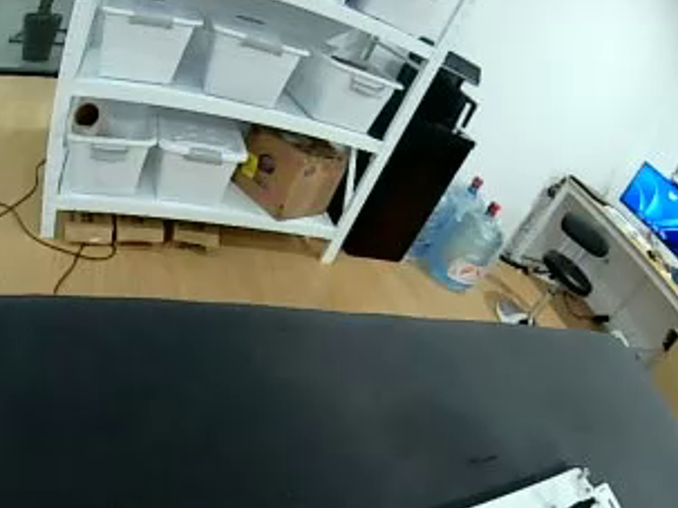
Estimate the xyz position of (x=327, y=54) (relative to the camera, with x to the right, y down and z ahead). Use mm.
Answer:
(-28, -680, 1499)

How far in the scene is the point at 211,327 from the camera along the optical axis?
367 millimetres

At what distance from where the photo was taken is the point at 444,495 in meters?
0.33

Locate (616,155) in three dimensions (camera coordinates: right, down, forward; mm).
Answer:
(1666, -680, 2481)

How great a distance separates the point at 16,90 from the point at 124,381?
101.95 inches

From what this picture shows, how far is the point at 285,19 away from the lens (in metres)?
1.60

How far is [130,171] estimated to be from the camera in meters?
1.40

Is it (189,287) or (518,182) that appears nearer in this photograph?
(189,287)

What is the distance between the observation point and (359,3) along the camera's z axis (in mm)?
1349

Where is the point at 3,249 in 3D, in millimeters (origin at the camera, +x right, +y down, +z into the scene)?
(-1034, -70, 1207)

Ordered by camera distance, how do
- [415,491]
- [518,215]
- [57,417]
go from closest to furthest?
[57,417]
[415,491]
[518,215]

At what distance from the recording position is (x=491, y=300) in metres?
2.23

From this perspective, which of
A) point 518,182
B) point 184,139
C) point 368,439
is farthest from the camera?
point 518,182

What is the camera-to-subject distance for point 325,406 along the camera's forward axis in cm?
35.5

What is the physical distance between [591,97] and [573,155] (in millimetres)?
367

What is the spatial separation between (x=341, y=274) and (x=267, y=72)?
85.5cm

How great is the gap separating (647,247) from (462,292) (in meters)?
1.23

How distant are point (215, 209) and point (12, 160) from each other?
3.017 ft

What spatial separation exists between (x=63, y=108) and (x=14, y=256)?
476 millimetres

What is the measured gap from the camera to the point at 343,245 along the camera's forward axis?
6.554 ft

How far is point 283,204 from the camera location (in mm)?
1673

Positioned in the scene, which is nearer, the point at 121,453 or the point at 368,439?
the point at 121,453
